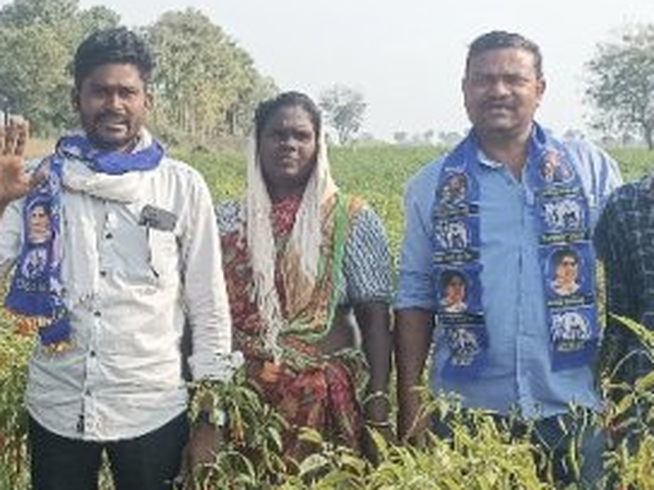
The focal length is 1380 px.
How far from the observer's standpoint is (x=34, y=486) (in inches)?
111

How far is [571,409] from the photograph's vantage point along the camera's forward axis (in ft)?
9.10

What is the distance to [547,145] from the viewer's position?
3.07 metres

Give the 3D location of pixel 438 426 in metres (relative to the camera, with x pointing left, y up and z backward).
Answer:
(-0.24, -0.40, -3.07)

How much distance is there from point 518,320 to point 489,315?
61 mm

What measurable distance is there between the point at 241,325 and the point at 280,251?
184 millimetres

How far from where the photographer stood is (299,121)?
301 cm

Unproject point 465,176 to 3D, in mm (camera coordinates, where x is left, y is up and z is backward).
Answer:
(-292, 146, -3032)

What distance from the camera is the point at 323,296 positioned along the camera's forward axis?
3017 millimetres

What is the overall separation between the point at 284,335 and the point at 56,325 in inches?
20.8

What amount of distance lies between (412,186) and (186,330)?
60cm

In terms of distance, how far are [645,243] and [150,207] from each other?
1.02 metres

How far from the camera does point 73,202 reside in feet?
9.08

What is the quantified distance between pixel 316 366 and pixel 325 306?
0.13 m

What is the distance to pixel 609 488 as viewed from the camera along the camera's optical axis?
10.0 ft

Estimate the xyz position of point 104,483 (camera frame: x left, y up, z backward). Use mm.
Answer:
(723, -778, -4407)

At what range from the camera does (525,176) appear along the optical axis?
3019 mm

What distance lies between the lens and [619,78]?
7908 cm
